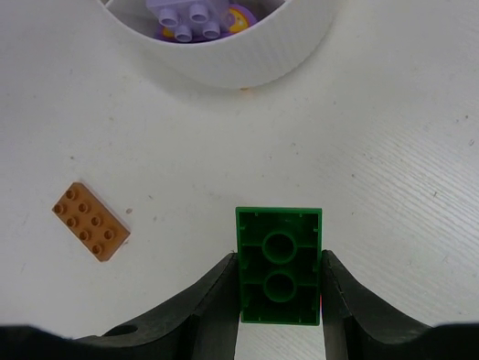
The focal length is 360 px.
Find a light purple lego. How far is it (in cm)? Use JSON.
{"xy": [192, 14], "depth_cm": 17.4}
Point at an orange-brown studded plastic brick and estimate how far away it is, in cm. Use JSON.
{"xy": [92, 223], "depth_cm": 29.2}
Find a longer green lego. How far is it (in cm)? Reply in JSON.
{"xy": [279, 238], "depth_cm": 13.9}
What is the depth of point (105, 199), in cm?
30.3
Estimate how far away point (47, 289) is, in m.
0.31
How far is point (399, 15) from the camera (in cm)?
26.5
